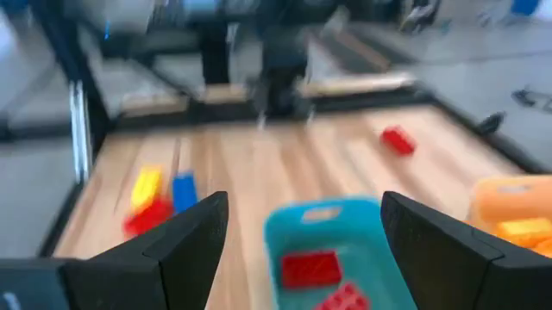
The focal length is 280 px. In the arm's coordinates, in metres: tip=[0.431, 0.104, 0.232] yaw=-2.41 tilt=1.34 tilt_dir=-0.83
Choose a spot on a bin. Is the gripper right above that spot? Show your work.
Bin: pixel (285, 228)
Where the gripper would land: below the picture
Gap right in the picture: about -0.012 m
Gap up in the picture: about 0.138 m
Picture right, in the arm's axes = (cos(yaw), sin(yaw)) = (cos(-2.41), sin(-2.41)) = (-0.744, -0.668)
Picture up, in the arm's axes = (-sin(yaw), cos(yaw)) = (0.668, -0.744)
Move = gap right * picture right + gap up * picture up = -0.012 * (-0.744, -0.668) + 0.138 * (0.668, -0.744) = (0.101, -0.095) m
Target = tip + move = (0.431, 0.104) + (0.101, -0.095) = (0.532, 0.009) m
Distance to move = sqrt(0.101^2 + (-0.095)^2) = 0.139 m
Lined up (within 0.02 m)? 0.139 >= 0.02, so no
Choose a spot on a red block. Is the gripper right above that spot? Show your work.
Red block: pixel (311, 267)
Where the gripper would land: below the picture
Gap right in the picture: about 0.017 m
Gap up in the picture: about 0.111 m
Picture right, in the arm's axes = (cos(yaw), sin(yaw)) = (cos(-2.41), sin(-2.41)) = (-0.744, -0.668)
Picture up, in the arm's axes = (-sin(yaw), cos(yaw)) = (0.668, -0.744)
Move = gap right * picture right + gap up * picture up = 0.017 * (-0.744, -0.668) + 0.111 * (0.668, -0.744) = (0.062, -0.094) m
Target = tip + move = (0.431, 0.104) + (0.062, -0.094) = (0.493, 0.010) m
Distance to move = sqrt(0.062^2 + (-0.094)^2) = 0.113 m
Lined up (within 0.02 m)? 0.113 >= 0.02, so no
